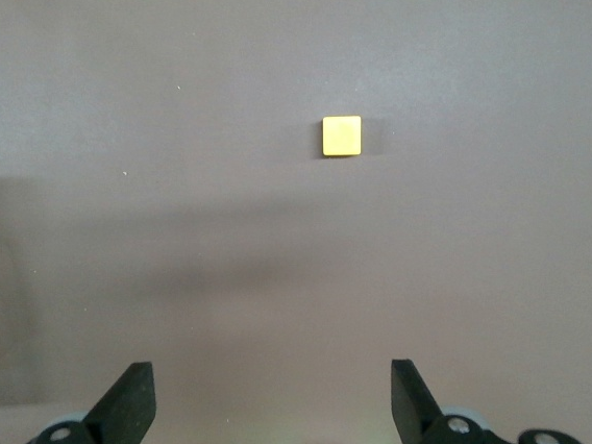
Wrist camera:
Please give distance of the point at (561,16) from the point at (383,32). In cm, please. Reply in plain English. About 23 cm, straight-line.
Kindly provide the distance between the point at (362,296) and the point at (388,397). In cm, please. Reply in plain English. 18 cm
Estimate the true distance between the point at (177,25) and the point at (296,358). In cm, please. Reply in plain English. That's roughly 53 cm.
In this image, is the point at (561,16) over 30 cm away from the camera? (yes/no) Yes.
